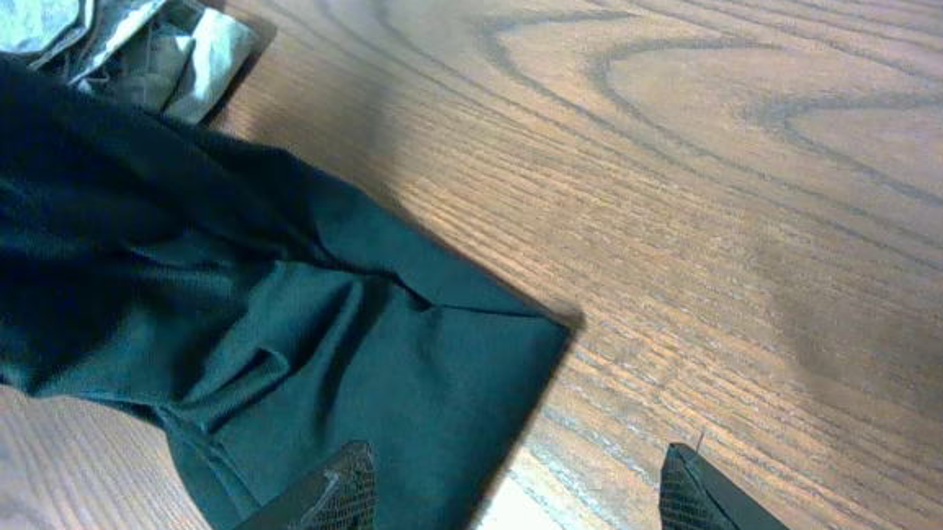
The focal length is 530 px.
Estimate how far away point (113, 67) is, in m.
0.39
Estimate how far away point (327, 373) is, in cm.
29.7
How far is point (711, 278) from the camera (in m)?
0.26
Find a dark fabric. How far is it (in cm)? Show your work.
Position in the image: (231, 303)
Edge pixels: (159, 423), (307, 165)
Apparent size = √((307 − 159)² + (423 − 165)²) = 297 px
Actual size ≈ 18.4 cm
Distance = focal length × actual size / apparent size = 530 × 18.4 / 297 = 32.8 cm
